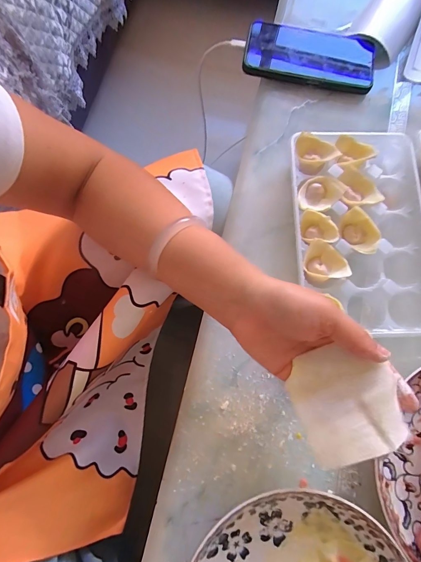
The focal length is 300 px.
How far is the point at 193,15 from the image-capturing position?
1.061m

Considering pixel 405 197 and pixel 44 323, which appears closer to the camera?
pixel 405 197

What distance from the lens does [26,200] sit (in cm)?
27.1

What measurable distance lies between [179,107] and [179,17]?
12.10 inches

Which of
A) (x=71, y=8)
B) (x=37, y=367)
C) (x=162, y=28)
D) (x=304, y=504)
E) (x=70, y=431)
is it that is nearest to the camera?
(x=304, y=504)

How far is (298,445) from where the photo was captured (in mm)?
291

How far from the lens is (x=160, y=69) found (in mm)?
1156

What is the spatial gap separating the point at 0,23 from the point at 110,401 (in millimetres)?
622

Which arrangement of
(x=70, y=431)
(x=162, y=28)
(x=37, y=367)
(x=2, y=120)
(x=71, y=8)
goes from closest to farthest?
1. (x=2, y=120)
2. (x=37, y=367)
3. (x=70, y=431)
4. (x=71, y=8)
5. (x=162, y=28)

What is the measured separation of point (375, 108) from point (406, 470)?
419 mm

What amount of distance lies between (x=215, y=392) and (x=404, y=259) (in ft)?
0.822

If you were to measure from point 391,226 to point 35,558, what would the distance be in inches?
21.62

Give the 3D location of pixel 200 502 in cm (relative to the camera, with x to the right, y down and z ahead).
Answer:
(-1.0, 20.8, 27.8)

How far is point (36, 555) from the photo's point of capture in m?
0.330

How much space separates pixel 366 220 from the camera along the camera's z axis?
31.7 centimetres

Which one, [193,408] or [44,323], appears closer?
[193,408]

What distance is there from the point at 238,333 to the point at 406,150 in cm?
30.1

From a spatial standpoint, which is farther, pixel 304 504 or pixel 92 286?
pixel 92 286

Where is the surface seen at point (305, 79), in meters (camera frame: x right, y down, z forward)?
(0.119, -0.253, 0.377)

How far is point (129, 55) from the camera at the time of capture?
116.3 cm

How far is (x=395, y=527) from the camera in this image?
25.3 cm

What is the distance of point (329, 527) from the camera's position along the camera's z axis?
0.874 ft

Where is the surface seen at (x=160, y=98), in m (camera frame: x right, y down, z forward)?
(-0.196, -0.717, 1.176)
